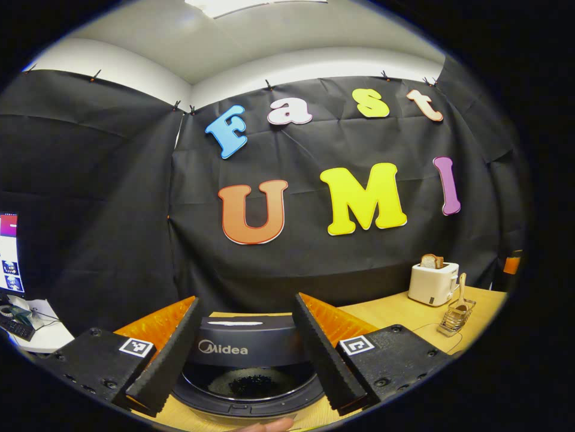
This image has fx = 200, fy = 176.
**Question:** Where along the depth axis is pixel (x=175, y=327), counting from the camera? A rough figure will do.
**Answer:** 81mm

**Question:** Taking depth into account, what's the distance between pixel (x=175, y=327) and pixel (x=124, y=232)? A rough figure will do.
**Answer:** 755mm

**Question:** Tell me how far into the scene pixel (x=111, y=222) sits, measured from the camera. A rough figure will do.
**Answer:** 505mm

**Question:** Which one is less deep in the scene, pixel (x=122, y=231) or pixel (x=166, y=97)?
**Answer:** pixel (x=122, y=231)

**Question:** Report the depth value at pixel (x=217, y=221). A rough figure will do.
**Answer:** 786mm

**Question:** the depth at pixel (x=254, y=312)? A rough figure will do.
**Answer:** 726mm

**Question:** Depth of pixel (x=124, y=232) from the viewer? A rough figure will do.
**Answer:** 554mm

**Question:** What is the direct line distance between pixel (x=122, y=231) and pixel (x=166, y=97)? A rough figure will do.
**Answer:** 1178mm

